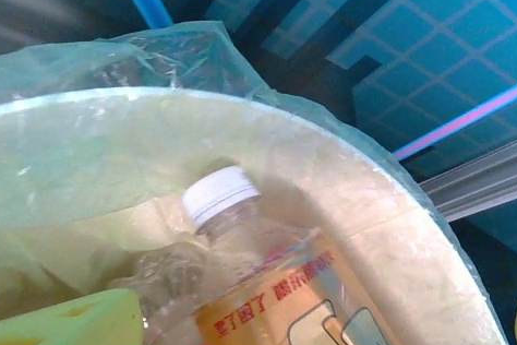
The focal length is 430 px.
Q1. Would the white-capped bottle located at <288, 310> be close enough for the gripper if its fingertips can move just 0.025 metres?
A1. no

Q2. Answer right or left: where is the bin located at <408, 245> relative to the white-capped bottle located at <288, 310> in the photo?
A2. right

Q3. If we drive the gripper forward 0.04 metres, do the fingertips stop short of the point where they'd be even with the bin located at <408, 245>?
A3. yes

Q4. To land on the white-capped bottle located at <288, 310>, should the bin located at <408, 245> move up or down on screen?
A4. down

